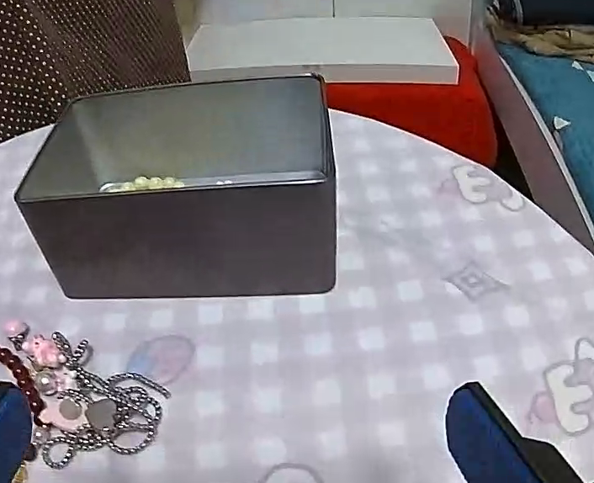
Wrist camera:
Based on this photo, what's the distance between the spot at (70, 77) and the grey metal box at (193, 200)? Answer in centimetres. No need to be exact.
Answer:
57 centimetres
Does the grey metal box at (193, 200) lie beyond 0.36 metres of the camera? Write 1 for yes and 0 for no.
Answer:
0
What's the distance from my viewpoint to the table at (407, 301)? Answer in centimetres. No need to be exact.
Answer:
25 centimetres
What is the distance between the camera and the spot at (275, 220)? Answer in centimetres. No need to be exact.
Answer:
22 centimetres
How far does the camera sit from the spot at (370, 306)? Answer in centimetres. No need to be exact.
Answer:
24 centimetres
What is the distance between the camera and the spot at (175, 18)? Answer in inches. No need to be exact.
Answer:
38 inches
